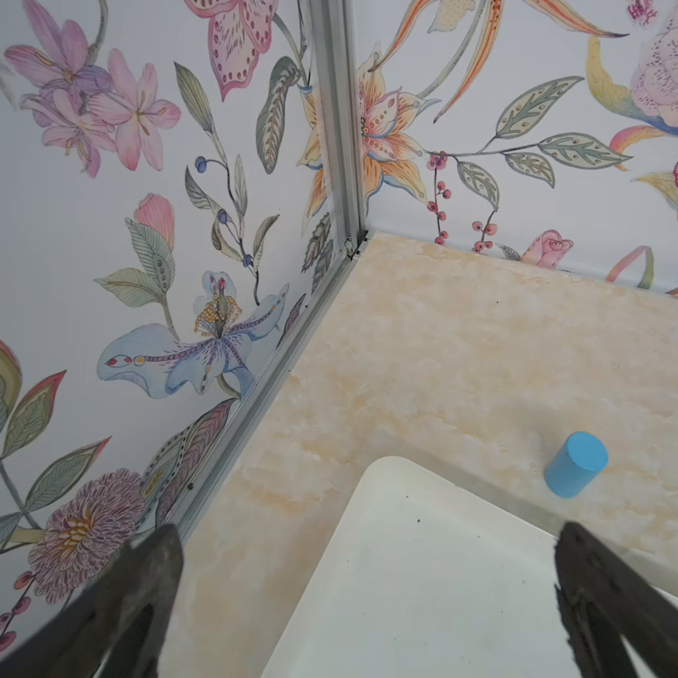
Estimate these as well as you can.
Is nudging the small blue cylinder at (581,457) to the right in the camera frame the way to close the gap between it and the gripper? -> No.
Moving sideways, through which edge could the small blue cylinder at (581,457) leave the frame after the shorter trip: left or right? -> Right.
